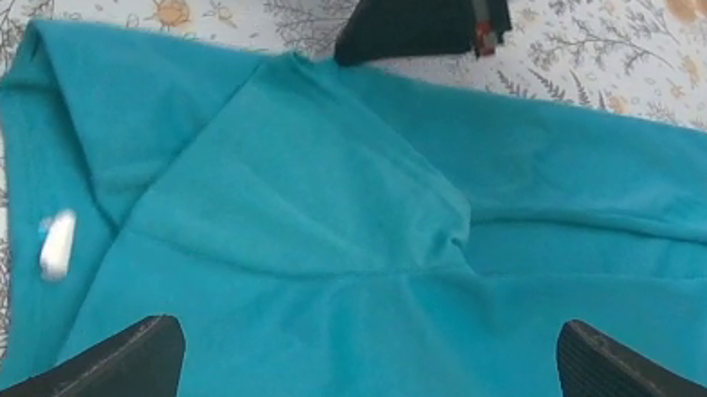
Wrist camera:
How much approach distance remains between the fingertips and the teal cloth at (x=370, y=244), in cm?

Something like 15.8 cm.

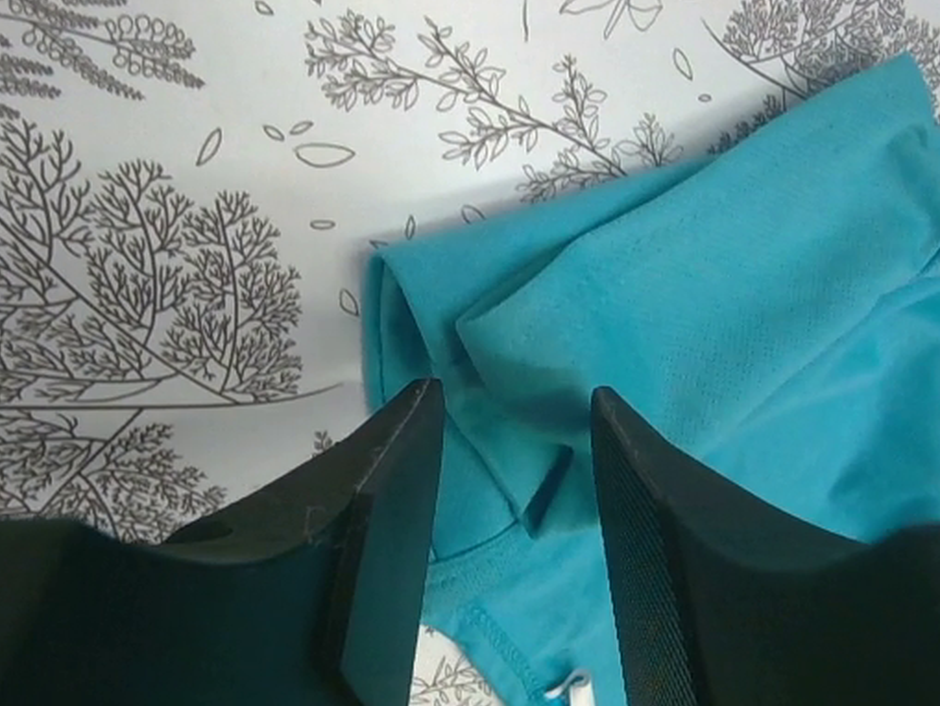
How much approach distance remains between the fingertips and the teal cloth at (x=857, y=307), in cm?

Something like 4.6 cm.

